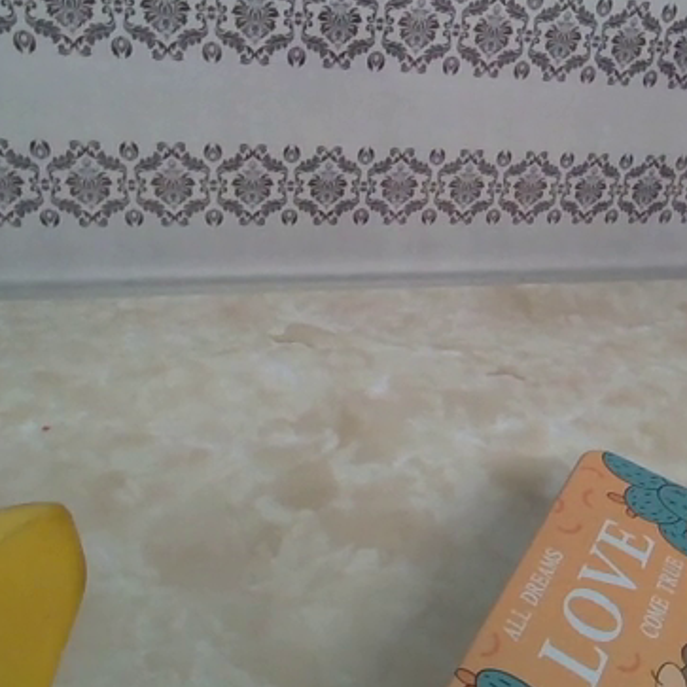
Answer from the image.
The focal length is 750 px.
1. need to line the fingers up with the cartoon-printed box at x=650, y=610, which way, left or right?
right
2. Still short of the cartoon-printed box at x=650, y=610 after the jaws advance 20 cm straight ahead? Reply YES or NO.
NO
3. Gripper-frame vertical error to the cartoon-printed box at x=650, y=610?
down 19.7 cm
